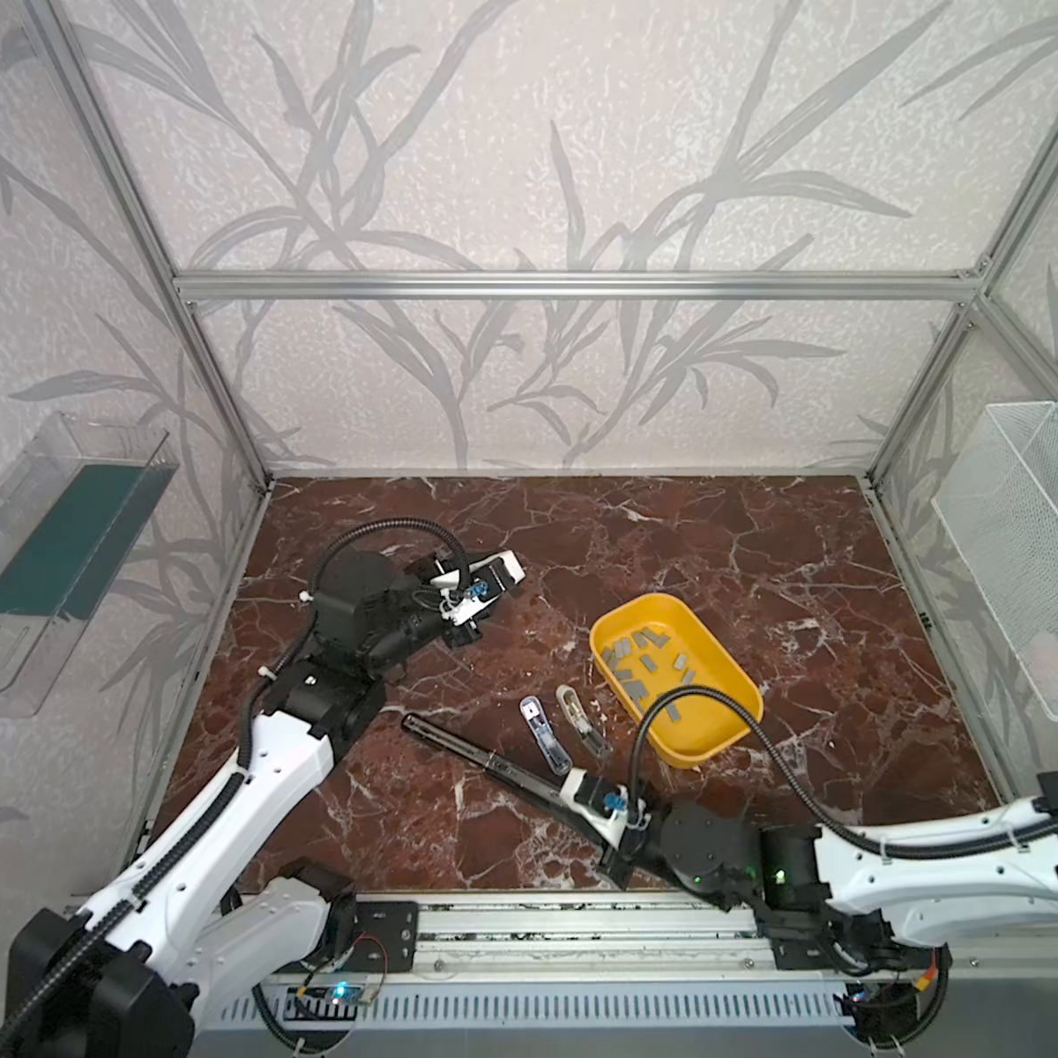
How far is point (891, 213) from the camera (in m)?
0.91
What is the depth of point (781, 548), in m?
1.14
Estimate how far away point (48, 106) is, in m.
0.74
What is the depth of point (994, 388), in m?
0.99
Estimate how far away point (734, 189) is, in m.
0.89
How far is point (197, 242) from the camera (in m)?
0.92
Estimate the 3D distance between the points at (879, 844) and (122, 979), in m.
0.54
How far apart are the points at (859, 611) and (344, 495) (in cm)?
91.5
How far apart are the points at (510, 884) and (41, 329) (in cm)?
85.2
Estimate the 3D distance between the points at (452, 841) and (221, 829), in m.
0.43
